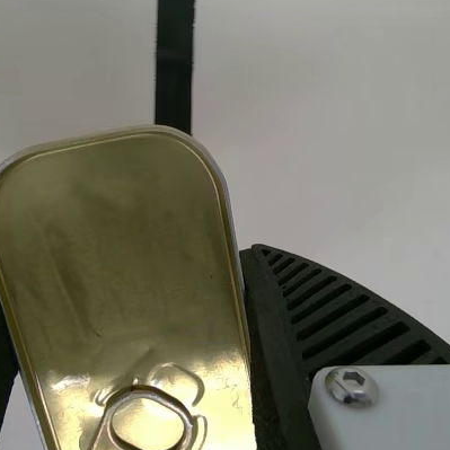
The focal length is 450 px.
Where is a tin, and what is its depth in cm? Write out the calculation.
Position in the image: (111, 249)
Endpoints: (13, 341), (243, 302)
Apparent span = √((243 − 13)² + (341 − 302)²) = 233 px
Actual span ≈ 5.1 cm
Distance = focal length × actual span / apparent span = 450 × 5.1 / 233 = 9.8 cm
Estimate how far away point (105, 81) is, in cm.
21.5
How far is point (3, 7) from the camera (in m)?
0.209
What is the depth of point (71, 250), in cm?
9.6
